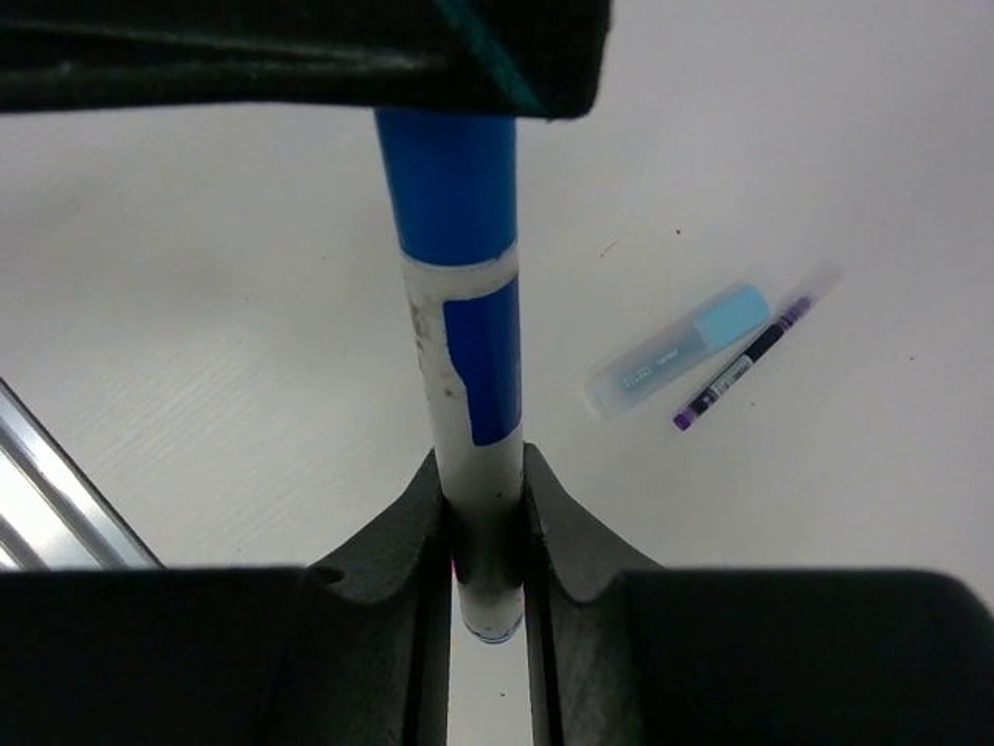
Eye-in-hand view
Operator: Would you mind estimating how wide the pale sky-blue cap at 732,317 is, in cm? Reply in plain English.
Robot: For the pale sky-blue cap at 732,317, the width is 2 centimeters.
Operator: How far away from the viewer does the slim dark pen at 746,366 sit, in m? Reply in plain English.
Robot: The distance between the lens and the slim dark pen at 746,366 is 0.36 meters.
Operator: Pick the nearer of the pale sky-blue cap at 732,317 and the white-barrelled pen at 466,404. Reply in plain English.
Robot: When the pale sky-blue cap at 732,317 and the white-barrelled pen at 466,404 are compared by distance to the camera, the closer is the white-barrelled pen.
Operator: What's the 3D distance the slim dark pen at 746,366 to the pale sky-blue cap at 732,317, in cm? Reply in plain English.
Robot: The 3D distance between the slim dark pen at 746,366 and the pale sky-blue cap at 732,317 comes to 3 centimeters.
